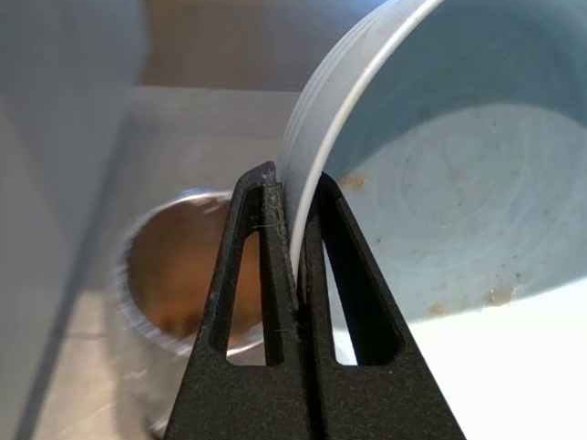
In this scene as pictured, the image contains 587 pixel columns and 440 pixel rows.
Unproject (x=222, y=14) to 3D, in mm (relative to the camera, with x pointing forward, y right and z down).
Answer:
(1435, -178, -500)

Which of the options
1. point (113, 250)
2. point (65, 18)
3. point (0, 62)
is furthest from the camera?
point (113, 250)

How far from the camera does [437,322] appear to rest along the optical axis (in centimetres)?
23.8

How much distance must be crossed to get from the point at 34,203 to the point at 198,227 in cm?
19.8

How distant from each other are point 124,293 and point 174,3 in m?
1.093

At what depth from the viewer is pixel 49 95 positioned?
2.280 ft

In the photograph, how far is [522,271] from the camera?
238 millimetres

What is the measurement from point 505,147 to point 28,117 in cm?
57.4

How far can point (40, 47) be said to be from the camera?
0.661 metres

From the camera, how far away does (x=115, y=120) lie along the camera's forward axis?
3.202 ft

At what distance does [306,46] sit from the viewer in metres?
1.366

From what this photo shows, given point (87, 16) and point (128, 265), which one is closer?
point (128, 265)

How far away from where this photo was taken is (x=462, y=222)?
0.231 metres

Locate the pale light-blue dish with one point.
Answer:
[562,178]

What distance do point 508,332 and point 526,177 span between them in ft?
0.191

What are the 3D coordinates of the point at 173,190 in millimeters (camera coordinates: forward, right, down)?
(1048, -218, -52)

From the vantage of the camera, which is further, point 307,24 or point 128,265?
point 307,24

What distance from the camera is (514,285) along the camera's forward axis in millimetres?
239
